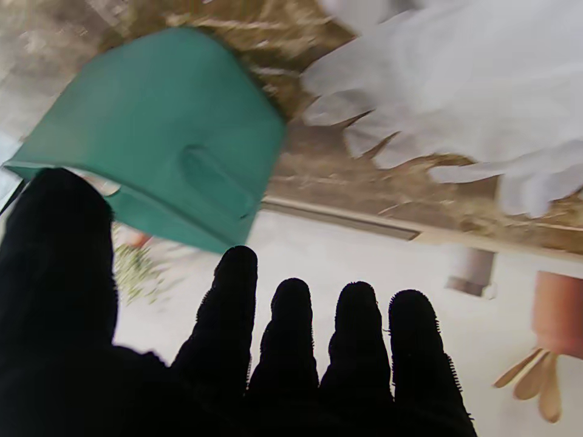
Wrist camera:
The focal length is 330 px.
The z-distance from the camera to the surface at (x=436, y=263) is fifty-two centimetres.
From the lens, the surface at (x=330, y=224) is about sixty-one centimetres away.
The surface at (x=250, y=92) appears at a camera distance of thirty centimetres.
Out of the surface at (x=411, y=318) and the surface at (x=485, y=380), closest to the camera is the surface at (x=411, y=318).
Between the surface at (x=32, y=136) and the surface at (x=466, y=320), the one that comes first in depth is the surface at (x=32, y=136).
